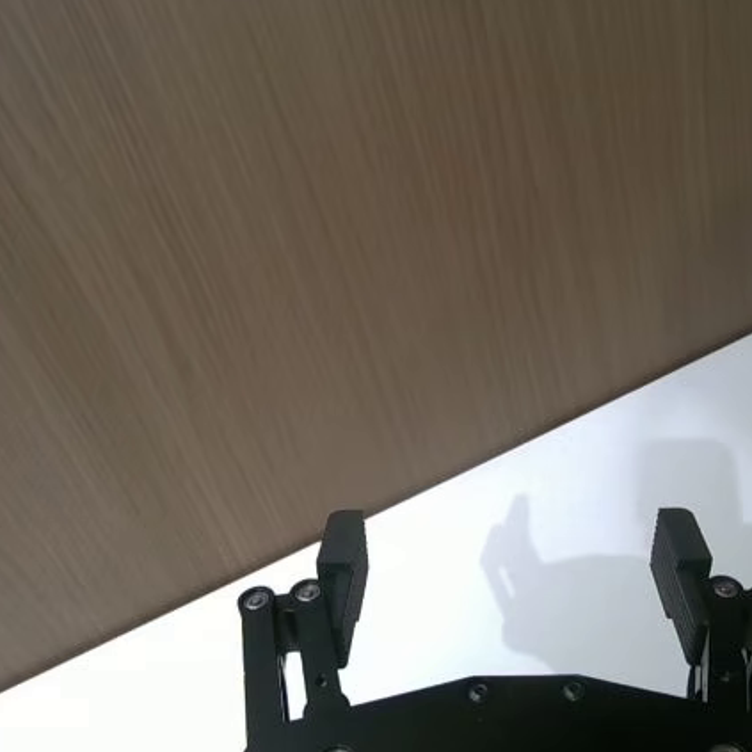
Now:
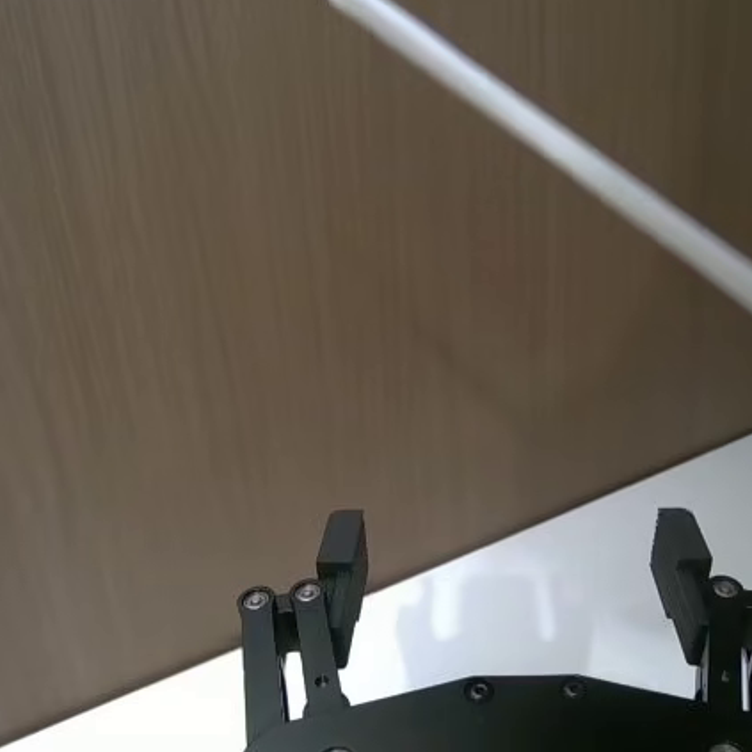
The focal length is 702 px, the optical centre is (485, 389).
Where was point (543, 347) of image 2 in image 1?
[681, 152]
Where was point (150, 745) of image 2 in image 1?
hidden
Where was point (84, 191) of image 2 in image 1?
[125, 27]
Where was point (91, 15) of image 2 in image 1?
out of view
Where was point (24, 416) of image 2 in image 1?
[123, 290]
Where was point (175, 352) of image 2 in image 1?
[260, 204]
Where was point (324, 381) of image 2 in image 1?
[428, 219]
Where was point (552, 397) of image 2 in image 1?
[697, 213]
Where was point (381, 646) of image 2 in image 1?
[526, 501]
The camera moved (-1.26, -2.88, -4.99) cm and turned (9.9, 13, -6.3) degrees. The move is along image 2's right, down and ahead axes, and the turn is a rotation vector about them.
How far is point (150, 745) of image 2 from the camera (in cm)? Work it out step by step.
Match in image 1: hidden, so can't triangulate
Depth ~ 36.5 cm
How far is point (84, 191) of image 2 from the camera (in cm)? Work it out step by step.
Match in image 1: (125, 27)
Lens distortion: small
Without the rotation = (125, 27) rotated by (-9.9, -13, 6.3) degrees = (-23, 82)
Disparity in y = 82 - 191 = -109 px
Pixels from centre = 82 - 389 = -307 px
Depth = (focal length * move down - pixels from centre * move ahead) / disparity = (702 * (-2.88) - (-307) * (-4.99)) / (-109) = (-2021.76 - 1531.93) / (-109) = -3553.69 / (-109) = 32.6 cm
